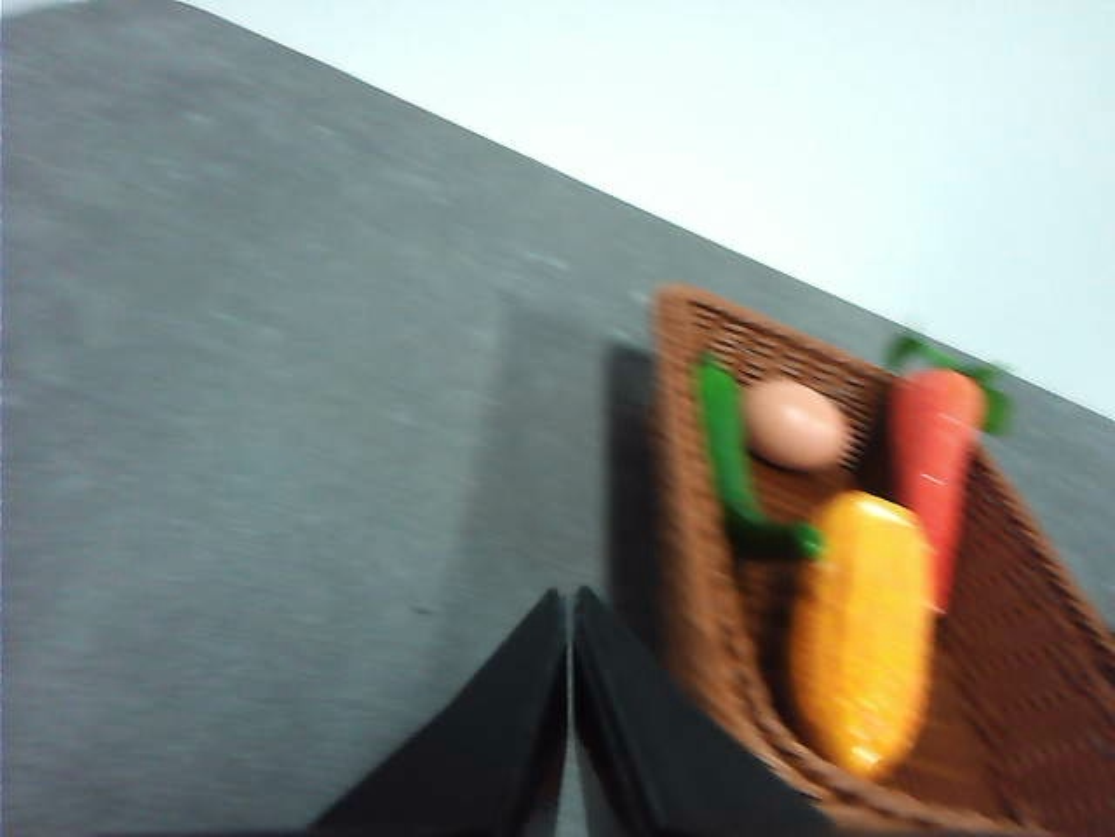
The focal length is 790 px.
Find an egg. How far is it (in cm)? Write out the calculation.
Pixel: (797, 424)
Edge pixels: (773, 463), (809, 389)
Size in pixels = √((809 − 773)² + (463 − 389)²) = 82 px
Actual size ≈ 4.2 cm
Distance = focal length × actual size / size in pixels = 790 × 4.2 / 82 = 40.5 cm
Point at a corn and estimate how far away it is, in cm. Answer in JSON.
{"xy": [863, 630], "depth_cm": 26.4}
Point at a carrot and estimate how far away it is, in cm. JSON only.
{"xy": [936, 461], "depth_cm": 38.9}
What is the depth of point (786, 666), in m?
0.300
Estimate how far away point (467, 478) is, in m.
0.323
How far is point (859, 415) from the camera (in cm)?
44.7
